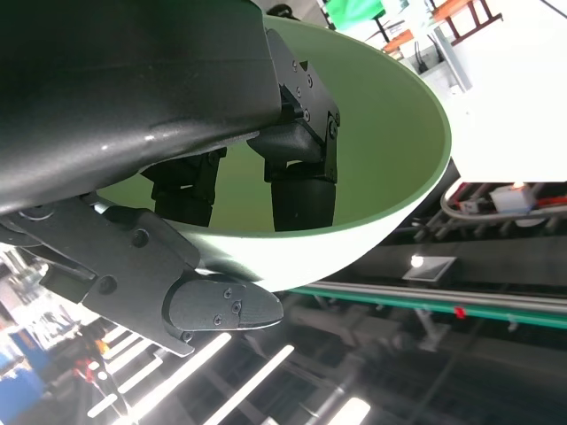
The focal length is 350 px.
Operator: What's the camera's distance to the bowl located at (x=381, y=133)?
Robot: about 0.23 meters
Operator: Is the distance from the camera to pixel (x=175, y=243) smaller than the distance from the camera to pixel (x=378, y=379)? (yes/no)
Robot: yes
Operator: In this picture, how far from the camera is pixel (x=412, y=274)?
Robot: about 4.37 meters
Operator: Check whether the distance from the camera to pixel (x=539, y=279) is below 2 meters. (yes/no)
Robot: no
